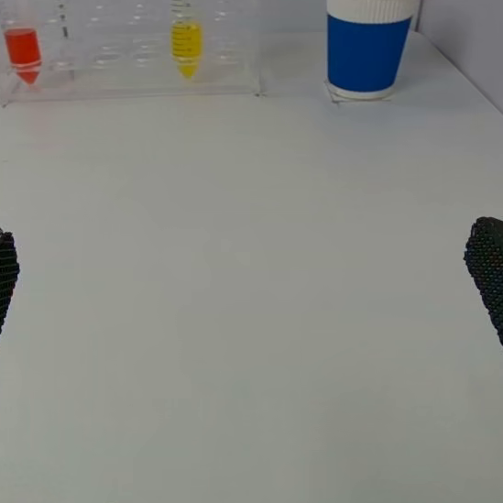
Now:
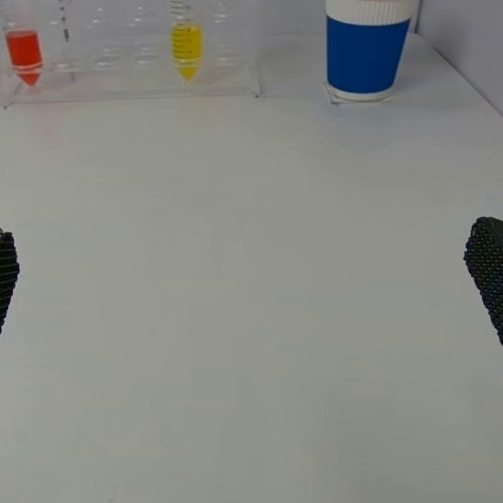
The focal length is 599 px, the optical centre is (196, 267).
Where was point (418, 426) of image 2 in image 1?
[420, 428]
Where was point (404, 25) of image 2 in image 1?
[405, 23]
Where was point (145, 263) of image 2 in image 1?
[145, 263]
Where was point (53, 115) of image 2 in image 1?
[52, 114]
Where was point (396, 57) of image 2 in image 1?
[397, 55]
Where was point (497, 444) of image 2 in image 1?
[501, 447]
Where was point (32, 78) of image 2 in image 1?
[31, 76]
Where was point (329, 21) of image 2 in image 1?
[330, 19]
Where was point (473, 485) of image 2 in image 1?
[476, 488]
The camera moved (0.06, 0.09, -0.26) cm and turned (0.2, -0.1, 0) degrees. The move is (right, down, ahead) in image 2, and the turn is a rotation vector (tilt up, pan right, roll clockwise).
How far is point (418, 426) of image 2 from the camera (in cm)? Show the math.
Match in image 1: (420, 428)
Lens distortion: small
Without the rotation = (420, 428) rotated by (-0.2, 0.1, 0) degrees = (421, 430)
Shift in y = 430 - 426 = 4 px, too small to triangulate
Depth ≈ 25.4 cm
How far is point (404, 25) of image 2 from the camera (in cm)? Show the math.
Match in image 1: (405, 23)
Lens distortion: small
Without the rotation = (405, 23) rotated by (-0.2, 0.1, 0) degrees = (406, 25)
Shift in x = 406 - 404 = 2 px, too small to triangulate
Depth ≈ 48.4 cm
